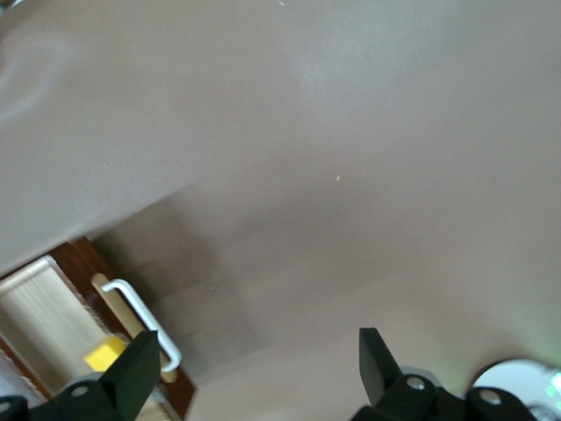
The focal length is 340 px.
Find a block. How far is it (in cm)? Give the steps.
Location: (106, 353)
Edges: (91, 367), (120, 338)
Apparent span = √((120 − 91)² + (367 − 338)²) = 41 px
Actual span ≈ 6.1 cm
Distance = focal length × actual span / apparent span = 340 × 6.1 / 41 = 50.6 cm
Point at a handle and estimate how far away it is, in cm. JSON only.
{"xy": [145, 317], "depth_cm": 50.5}
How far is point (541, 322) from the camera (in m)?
0.597
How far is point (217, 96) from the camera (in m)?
0.540
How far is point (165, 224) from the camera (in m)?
0.618
